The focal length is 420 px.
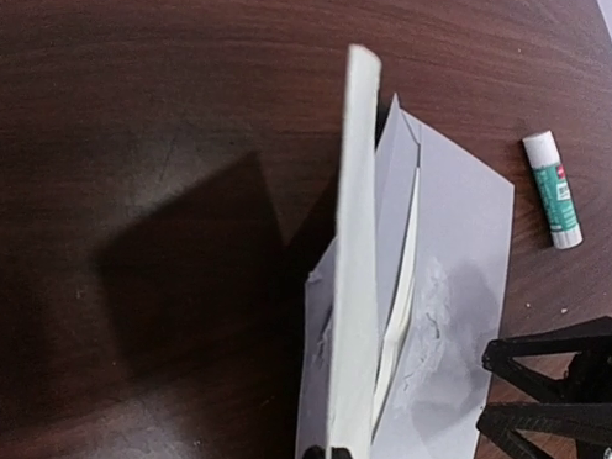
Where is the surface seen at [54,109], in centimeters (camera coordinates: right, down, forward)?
(-9.7, -4.7, 13.7)

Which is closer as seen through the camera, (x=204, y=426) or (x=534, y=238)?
(x=204, y=426)

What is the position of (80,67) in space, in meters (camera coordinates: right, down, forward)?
(-0.090, -0.066, 0.142)

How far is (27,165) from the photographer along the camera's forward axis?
0.13 m

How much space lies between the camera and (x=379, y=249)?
19.9 cm

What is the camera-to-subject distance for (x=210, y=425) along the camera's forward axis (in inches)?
5.98

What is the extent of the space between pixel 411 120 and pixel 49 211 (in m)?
0.18

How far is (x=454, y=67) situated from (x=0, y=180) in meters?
0.26

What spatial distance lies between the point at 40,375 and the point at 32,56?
0.12 metres

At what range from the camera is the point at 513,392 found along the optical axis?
0.25 metres

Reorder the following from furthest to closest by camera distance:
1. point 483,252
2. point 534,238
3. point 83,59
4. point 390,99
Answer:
point 534,238 > point 483,252 > point 390,99 > point 83,59

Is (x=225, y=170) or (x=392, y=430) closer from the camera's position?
(x=225, y=170)

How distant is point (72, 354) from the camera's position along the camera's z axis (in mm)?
131

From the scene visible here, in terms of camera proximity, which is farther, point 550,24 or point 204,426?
point 550,24

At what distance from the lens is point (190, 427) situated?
14.8 cm

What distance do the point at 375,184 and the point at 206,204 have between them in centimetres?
8.4

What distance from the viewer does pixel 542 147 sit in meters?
0.26

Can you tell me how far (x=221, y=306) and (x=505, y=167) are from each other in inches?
8.42

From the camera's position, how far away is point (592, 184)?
34.5 centimetres

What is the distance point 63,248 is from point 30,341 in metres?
0.04

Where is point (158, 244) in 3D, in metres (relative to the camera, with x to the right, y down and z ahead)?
(-0.056, 0.005, 0.152)

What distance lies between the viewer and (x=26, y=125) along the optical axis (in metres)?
0.13

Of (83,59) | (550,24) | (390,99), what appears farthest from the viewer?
(550,24)
